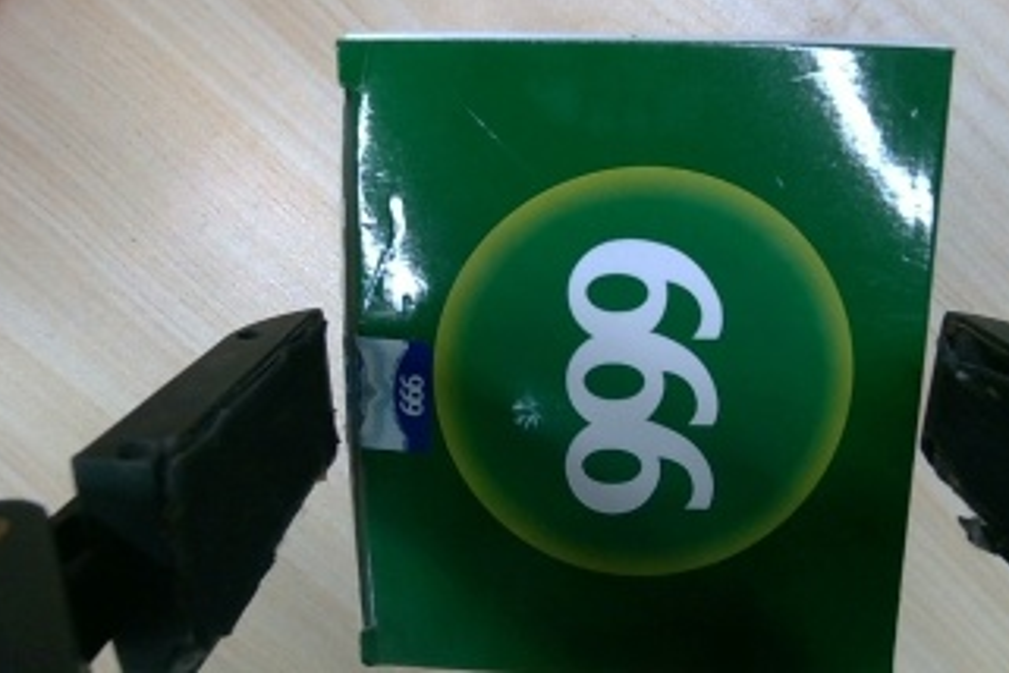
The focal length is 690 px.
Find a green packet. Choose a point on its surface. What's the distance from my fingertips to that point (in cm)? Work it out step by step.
Where the fingertips would meet: at (618, 334), depth ≈ 11.2 cm
Green packet: at (642, 218), depth ≈ 8.5 cm
Forward = object depth − fingertip depth = 8.5 − 11.2 = -2.7 cm
Right of the fingertips ≈ 0.1 cm
Down from the fingertips ≈ -1.6 cm
Total distance = √(forward² + right² + down²) = √((-2.7)² + 0.1² + (-1.6)²) = 3.1 cm
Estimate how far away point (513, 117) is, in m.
0.083
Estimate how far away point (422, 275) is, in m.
0.087
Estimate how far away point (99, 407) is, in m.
0.171
